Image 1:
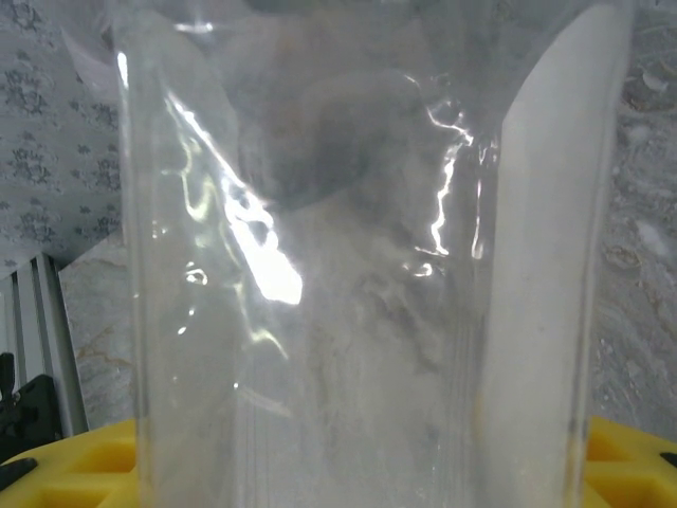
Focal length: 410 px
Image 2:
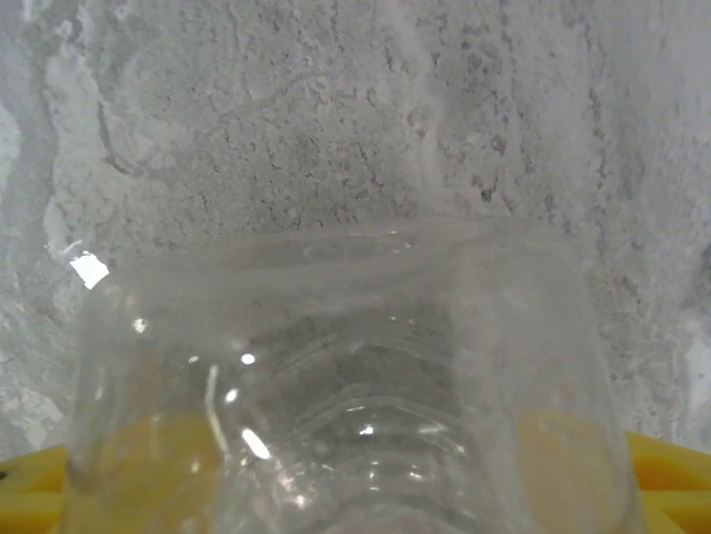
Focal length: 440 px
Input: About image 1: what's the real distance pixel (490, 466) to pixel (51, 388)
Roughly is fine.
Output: They're about 18 in apart.
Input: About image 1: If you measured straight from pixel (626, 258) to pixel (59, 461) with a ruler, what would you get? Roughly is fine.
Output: Just about 14 in.
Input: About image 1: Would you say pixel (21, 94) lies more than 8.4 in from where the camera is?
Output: yes
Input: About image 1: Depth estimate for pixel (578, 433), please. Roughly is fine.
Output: About 3 in.
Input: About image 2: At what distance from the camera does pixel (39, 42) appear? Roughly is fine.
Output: Roughly 3 in from the viewpoint.
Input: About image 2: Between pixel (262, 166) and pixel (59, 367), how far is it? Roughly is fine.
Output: Roughly 2 in.
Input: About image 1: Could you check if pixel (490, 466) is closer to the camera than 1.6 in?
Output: no
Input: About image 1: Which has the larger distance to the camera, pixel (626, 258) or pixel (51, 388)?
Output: Pixel (51, 388) is farther.
